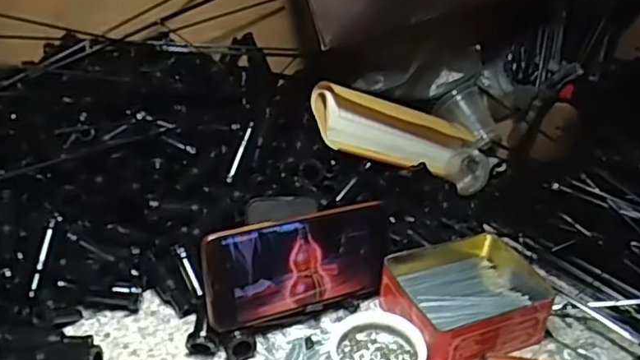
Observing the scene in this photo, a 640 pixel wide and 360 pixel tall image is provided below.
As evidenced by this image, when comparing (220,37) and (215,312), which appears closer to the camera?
(215,312)

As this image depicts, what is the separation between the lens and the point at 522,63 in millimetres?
784

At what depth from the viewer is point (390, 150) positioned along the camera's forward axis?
684 millimetres

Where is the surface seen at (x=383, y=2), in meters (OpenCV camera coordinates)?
(0.067, -0.185, 0.653)

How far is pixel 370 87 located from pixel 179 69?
22.5 centimetres

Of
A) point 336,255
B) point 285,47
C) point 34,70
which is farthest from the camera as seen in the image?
point 285,47

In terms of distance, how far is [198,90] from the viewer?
62.4cm

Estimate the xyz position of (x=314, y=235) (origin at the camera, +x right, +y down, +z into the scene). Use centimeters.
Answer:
(-0.4, 4.6, 52.0)

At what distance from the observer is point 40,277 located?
513mm

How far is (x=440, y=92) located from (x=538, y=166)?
158 mm

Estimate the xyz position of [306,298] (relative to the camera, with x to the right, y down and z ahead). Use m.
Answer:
(-0.011, 0.099, 0.520)

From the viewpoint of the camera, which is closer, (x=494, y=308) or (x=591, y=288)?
(x=494, y=308)

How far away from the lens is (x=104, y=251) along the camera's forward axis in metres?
0.553

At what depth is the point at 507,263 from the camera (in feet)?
1.870

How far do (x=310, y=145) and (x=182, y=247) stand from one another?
0.169 metres

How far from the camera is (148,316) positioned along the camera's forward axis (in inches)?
21.09

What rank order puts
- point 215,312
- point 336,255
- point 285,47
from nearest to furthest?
point 215,312 → point 336,255 → point 285,47

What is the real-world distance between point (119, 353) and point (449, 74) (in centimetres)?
51.2

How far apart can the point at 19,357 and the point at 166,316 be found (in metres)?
0.112

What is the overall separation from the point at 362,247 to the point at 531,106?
334mm

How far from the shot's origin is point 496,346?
50.0 cm

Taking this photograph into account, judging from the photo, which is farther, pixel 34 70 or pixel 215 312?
pixel 34 70

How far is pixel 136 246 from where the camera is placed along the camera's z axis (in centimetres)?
56.8
